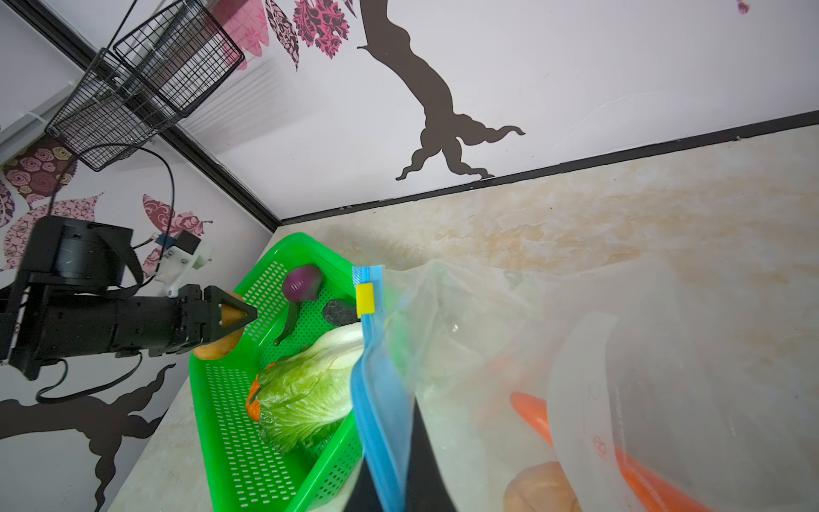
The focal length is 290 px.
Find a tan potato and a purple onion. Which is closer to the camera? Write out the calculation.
Tan potato: pixel (206, 354), depth ≈ 40.5 cm
Purple onion: pixel (303, 281), depth ≈ 50.4 cm
Depths: 40.5 < 50.4
Closer to the camera: tan potato
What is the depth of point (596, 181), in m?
0.39
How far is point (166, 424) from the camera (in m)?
0.55
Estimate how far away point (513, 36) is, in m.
0.37
